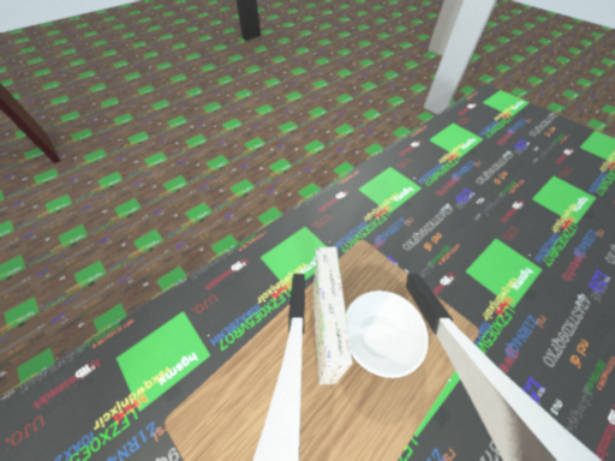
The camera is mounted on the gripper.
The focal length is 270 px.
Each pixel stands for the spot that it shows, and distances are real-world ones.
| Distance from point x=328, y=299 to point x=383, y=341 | 20.9 centimetres |
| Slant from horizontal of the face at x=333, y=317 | 0° |
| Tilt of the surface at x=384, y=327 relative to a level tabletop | 0° |
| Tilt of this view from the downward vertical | 34° |
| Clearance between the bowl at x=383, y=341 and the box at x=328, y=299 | 1.7 centimetres |
